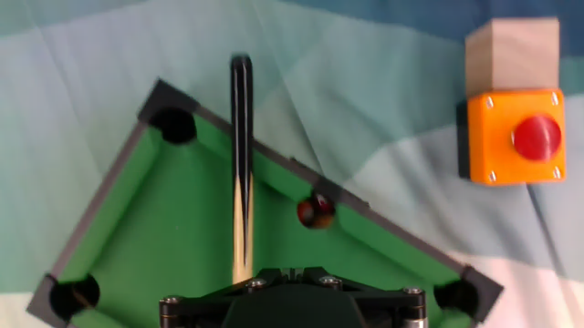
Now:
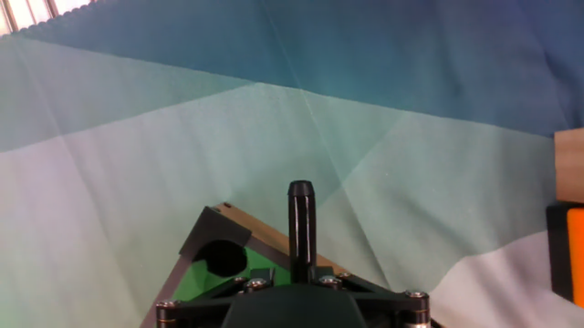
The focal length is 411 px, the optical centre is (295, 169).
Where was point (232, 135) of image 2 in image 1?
[187, 33]
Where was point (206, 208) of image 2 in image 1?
[159, 79]
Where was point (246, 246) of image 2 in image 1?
[194, 112]
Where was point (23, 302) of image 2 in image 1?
[1, 177]
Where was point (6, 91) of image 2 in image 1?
out of view
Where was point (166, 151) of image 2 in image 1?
[129, 46]
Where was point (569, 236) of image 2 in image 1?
[468, 122]
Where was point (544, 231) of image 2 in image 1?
[453, 125]
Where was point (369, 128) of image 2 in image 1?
[307, 30]
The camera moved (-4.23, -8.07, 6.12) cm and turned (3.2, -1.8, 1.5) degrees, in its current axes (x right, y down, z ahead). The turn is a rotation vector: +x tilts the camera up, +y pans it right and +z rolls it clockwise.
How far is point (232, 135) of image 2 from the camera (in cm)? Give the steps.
Match in image 1: (187, 33)
Lens distortion: small
Without the rotation = (187, 33) rotated by (-3.2, 1.8, -1.5) degrees = (199, 62)
Parallax in y = 62 - 135 = -73 px
Pixels from centre = 62 - 169 = -107 px
Depth = (focal length * move down - pixels from centre * move ahead) / parallax = (411 * (-8.07) - (-107) * 6.12) / (-73) = (-3316.77 - (-654.84)) / (-73) = -2661.93 / (-73) = 36.5 cm
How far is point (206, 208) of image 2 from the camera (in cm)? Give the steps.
Match in image 1: (159, 79)
Lens distortion: small
Without the rotation = (159, 79) rotated by (-3.2, 1.8, -1.5) degrees = (173, 107)
Parallax in y = 107 - 208 = -101 px
Pixels from centre = 107 - 169 = -62 px
Depth = (focal length * move down - pixels from centre * move ahead) / parallax = (411 * (-8.07) - (-62) * 6.12) / (-101) = (-3316.77 - (-379.44)) / (-101) = -2937.33 / (-101) = 29.1 cm
